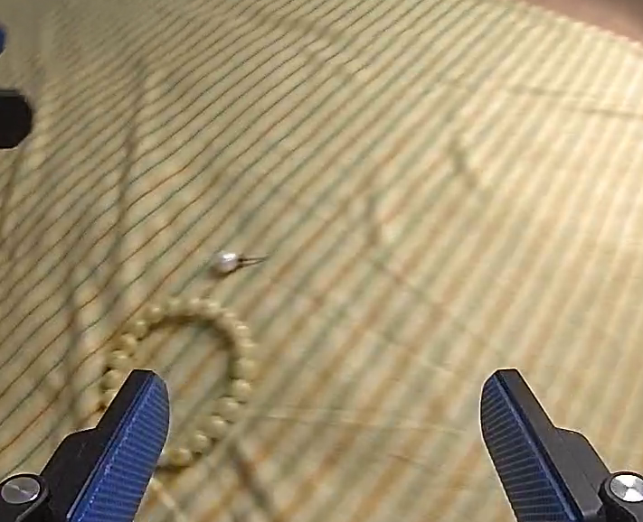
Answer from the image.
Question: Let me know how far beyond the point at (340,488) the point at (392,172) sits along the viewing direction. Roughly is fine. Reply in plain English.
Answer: By about 7 centimeters.

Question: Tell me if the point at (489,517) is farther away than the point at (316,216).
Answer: nope

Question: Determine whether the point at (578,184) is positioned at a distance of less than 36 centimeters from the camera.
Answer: yep

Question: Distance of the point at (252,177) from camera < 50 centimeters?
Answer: yep

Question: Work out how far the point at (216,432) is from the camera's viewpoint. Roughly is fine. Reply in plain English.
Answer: I'd estimate 18 centimeters.

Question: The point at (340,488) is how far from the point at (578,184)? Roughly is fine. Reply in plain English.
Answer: Around 16 centimeters, point to point.

